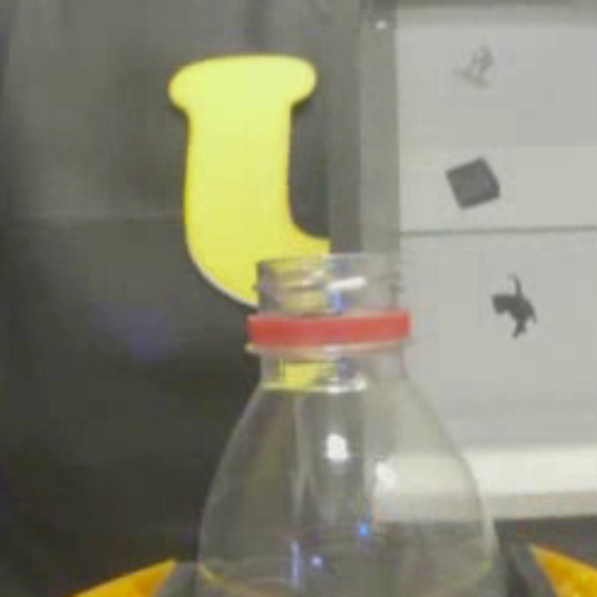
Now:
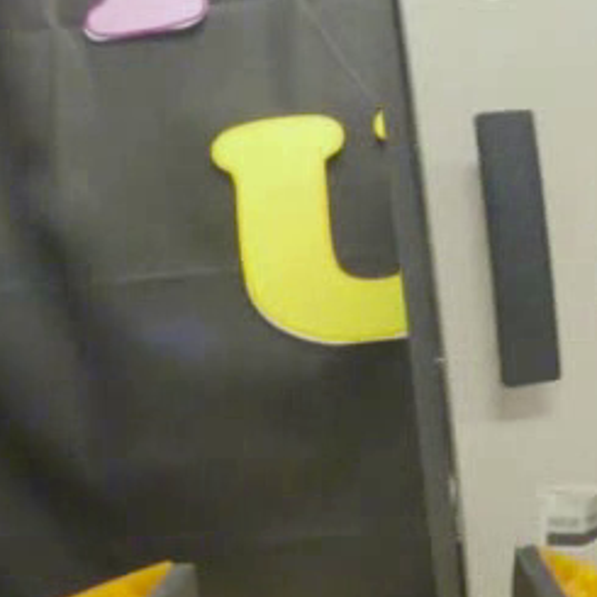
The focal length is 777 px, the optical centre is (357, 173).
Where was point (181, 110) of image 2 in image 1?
[145, 46]
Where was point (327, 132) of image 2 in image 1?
[298, 75]
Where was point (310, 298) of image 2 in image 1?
[249, 251]
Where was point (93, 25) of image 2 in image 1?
out of view
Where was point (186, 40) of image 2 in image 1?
out of view
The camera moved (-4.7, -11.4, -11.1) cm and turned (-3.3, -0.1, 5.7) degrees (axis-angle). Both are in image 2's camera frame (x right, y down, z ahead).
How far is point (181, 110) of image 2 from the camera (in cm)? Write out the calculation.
Match in image 1: (145, 46)
Lens distortion: too large to triangulate
Depth by eye ≈ 102.5 cm
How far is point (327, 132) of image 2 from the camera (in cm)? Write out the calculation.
Match in image 1: (298, 75)
Lens distortion: too large to triangulate
Depth by eye ≈ 98.8 cm
